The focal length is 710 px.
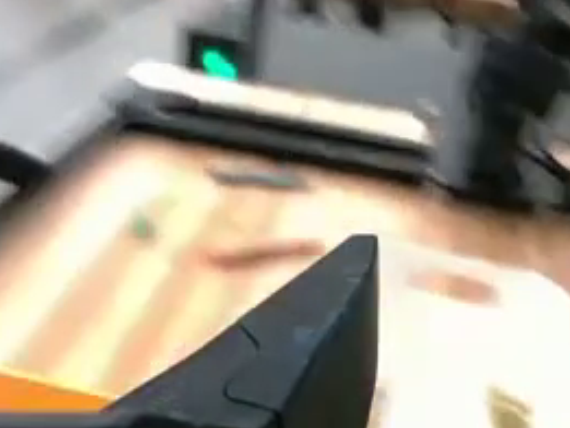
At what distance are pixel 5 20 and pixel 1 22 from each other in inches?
1.72

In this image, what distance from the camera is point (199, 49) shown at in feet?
7.332

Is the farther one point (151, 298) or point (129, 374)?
point (151, 298)

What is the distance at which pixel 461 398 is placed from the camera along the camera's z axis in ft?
1.447

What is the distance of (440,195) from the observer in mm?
673

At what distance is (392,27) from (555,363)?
1.338 m

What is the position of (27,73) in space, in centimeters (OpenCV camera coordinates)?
(-101.5, -57.6, 307.5)

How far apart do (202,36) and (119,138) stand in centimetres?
156.5

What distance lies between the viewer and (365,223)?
2.043 ft

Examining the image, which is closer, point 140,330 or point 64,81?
point 140,330

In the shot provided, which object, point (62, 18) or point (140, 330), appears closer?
point (140, 330)

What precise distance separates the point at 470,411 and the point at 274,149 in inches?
13.86

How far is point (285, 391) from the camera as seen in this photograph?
6.3cm

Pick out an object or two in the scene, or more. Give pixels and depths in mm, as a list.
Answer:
- white bin [475,350]: 449 mm

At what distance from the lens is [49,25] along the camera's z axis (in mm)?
3604

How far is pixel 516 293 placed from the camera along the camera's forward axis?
43.1 cm

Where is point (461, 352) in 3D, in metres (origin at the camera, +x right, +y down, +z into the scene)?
(0.114, 0.089, 0.451)

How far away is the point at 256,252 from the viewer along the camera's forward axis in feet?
1.871
